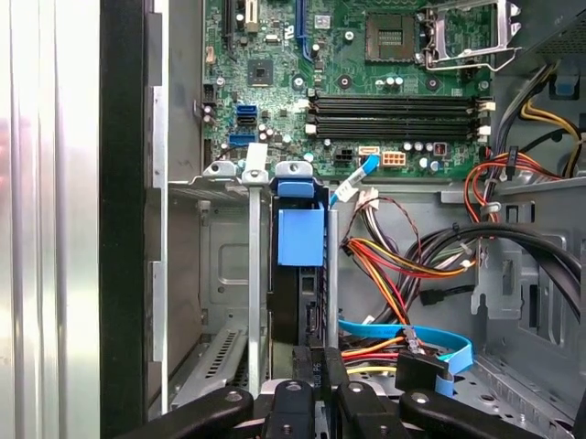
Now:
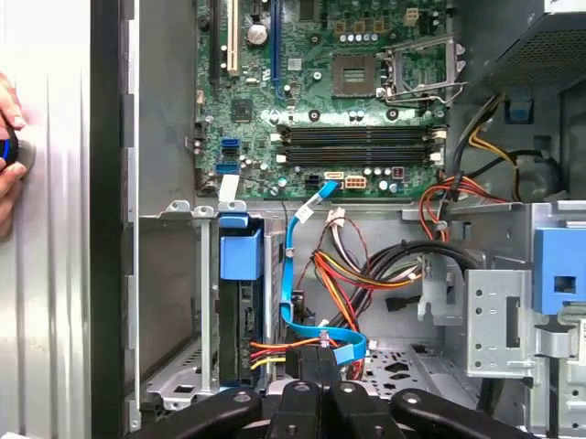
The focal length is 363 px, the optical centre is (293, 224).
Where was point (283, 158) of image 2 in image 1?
[313, 128]
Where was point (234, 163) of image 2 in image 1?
[251, 134]
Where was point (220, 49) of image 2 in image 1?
[234, 1]
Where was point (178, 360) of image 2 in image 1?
[198, 371]
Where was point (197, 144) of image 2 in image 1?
[207, 109]
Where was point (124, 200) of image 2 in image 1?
[149, 159]
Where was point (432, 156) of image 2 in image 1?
[481, 130]
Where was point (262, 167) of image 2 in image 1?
[285, 140]
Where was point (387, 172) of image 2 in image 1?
[429, 148]
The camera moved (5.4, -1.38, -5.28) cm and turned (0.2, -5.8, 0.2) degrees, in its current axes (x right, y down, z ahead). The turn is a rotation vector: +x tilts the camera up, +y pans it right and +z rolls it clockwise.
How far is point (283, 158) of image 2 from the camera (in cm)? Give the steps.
Match in image 1: (313, 128)
Lens distortion: small
With the camera's turn undone = (313, 128) rotated by (-0.2, 5.8, -0.2) degrees = (350, 128)
Shift in x = 350 - 283 = 67 px
Pixels from centre = 350 - 293 = 57 px
Depth = (focal length · move right - pixels from centre · move ahead) / shift = (363 · 5.4 - 57 · (-5.28)) / 67 = (1960.2 - (-300.96)) / 67 = 2261.16 / 67 = 33.7 cm
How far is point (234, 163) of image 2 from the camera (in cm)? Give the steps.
Match in image 1: (251, 134)
Lens distortion: small
With the camera's turn undone = (251, 134) rotated by (-0.2, 5.8, -0.2) degrees = (288, 136)
Shift in x = 288 - 234 = 54 px
Pixels from centre = 288 - 293 = -5 px
Depth = (focal length · move right - pixels from centre · move ahead) / shift = (363 · 5.4 - (-5) · (-5.28)) / 54 = (1960.2 - 26.4) / 54 = 1933.8 / 54 = 35.8 cm
